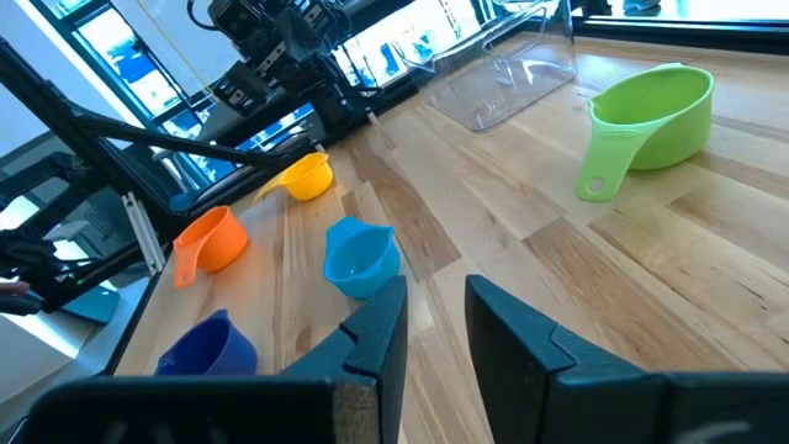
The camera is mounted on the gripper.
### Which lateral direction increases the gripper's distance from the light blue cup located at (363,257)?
right

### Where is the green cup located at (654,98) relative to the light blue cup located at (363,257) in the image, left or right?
right

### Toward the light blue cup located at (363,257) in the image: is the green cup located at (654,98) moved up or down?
down

